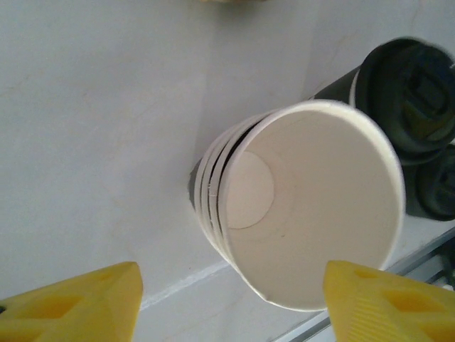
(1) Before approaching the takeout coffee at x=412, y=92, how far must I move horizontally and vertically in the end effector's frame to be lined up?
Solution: 0.118 meters to the right / 0.039 meters up
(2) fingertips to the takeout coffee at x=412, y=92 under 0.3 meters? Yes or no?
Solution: yes
